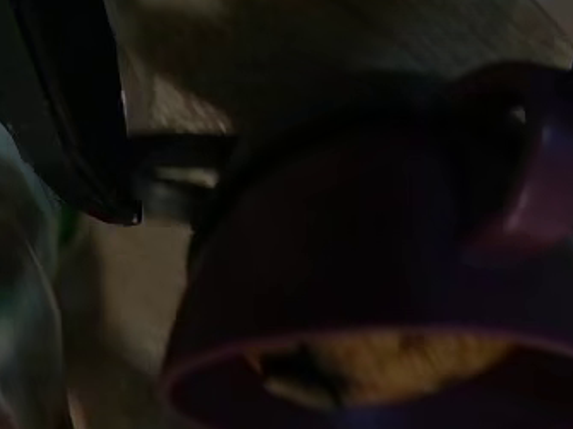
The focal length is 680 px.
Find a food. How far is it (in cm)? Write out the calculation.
Position in the image: (385, 366)
Edge pixels: (264, 379), (507, 354)
Span in pixels = sqrt((507 - 264)**2 + (379 - 354)**2) = 244 px
Physical span ~ 6.5 cm
Depth = focal length * physical span / span in pixels = 680 * 6.5 / 244 = 18.1 cm
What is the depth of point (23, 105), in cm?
7.5
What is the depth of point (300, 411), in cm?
19.6
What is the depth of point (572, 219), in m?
0.086
